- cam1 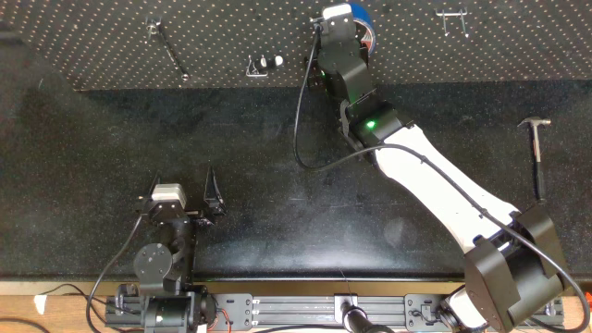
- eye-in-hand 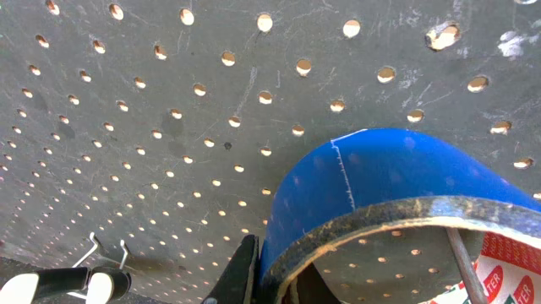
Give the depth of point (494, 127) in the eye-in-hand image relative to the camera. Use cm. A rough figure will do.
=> 9 centimetres from the camera.
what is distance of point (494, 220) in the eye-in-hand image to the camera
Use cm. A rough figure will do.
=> I'd estimate 5 centimetres.
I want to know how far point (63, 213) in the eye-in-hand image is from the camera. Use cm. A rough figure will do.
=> Looks like 21 centimetres.
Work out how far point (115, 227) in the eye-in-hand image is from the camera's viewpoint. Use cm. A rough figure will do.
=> Estimated at 20 centimetres.
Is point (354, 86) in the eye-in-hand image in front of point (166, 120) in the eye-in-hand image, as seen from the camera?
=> Yes.
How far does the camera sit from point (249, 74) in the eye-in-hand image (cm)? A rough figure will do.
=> Point (249, 74) in the eye-in-hand image sits about 10 centimetres away.
